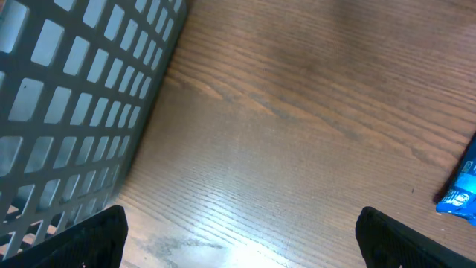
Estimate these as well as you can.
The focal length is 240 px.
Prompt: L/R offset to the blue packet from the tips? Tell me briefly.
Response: For the blue packet: 0.242 meters right.

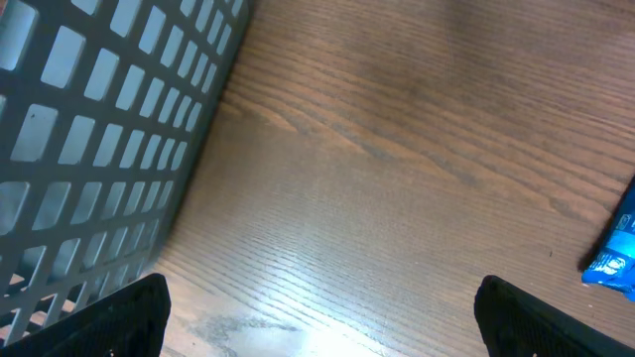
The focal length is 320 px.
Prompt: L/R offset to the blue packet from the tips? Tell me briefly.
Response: For the blue packet: 0.242 meters right.

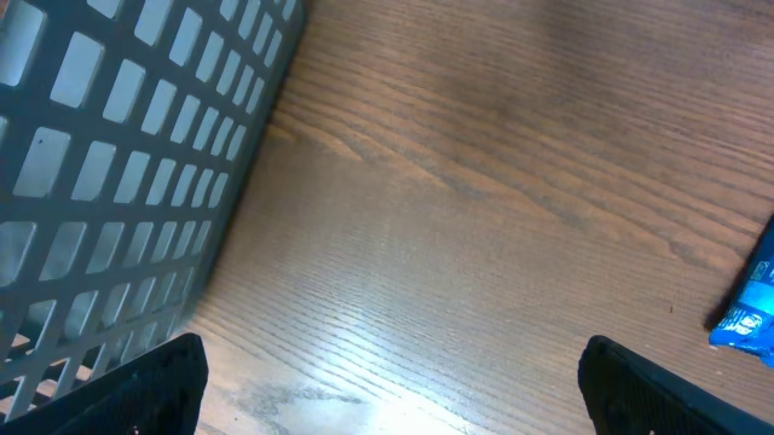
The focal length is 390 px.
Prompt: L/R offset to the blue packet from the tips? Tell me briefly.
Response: For the blue packet: 0.242 meters right.

